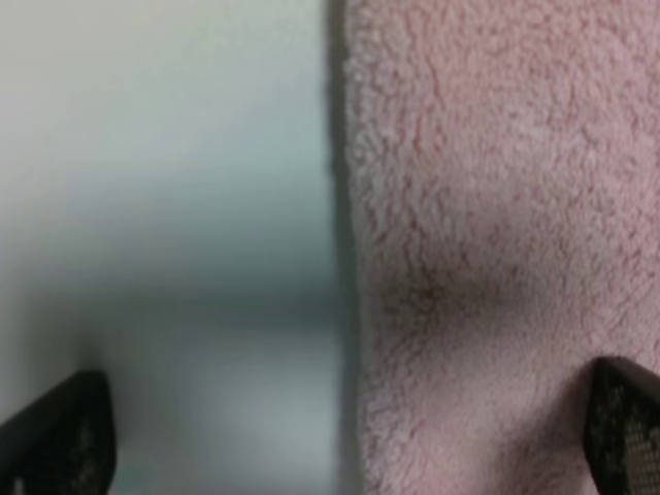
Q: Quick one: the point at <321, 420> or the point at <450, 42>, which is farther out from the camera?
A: The point at <321, 420>.
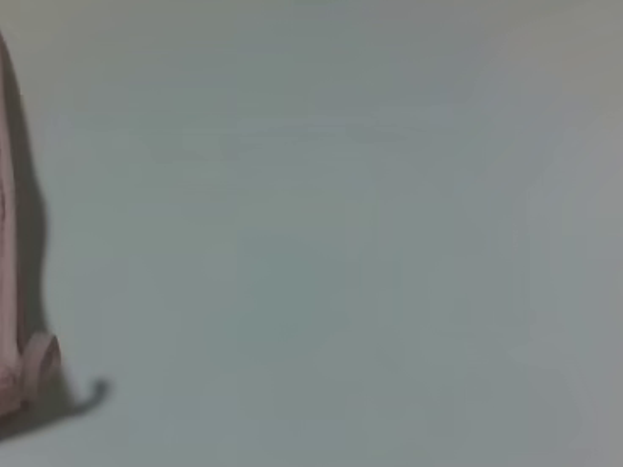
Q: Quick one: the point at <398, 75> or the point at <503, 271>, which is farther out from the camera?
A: The point at <398, 75>.
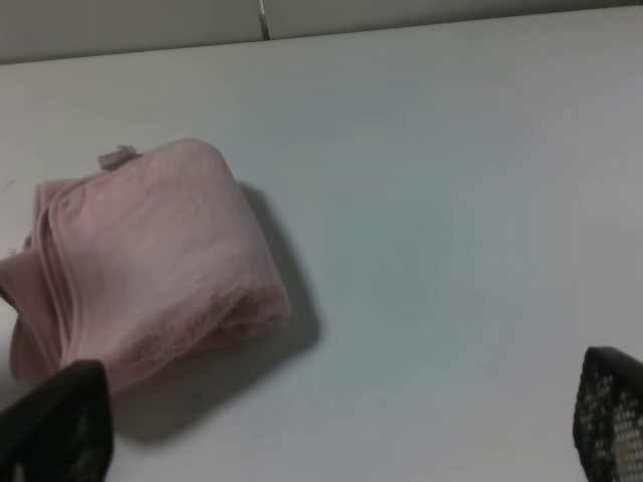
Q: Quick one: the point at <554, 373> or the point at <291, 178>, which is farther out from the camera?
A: The point at <291, 178>.
